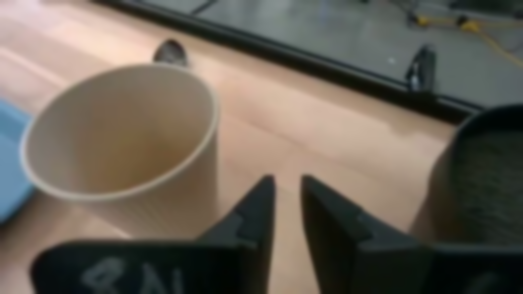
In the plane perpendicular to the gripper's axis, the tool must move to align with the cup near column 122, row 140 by 0.09 meters to the left and 0.00 meters up.
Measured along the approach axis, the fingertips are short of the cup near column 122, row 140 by 0.05 meters.
